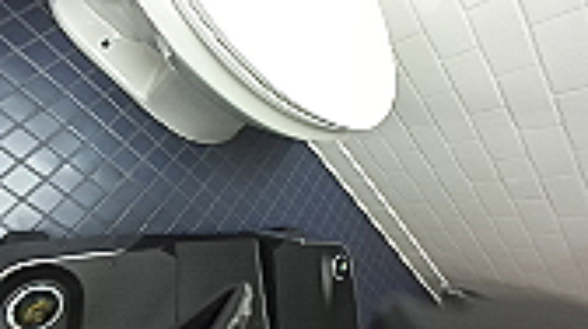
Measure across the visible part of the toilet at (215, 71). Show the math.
Physical size ~ 62.5 cm
Endpoints: (106, 71), (393, 71)
Apparent size = 393 - 106 = 287 px
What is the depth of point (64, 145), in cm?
66.4
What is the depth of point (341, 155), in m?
1.105
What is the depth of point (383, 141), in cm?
96.5
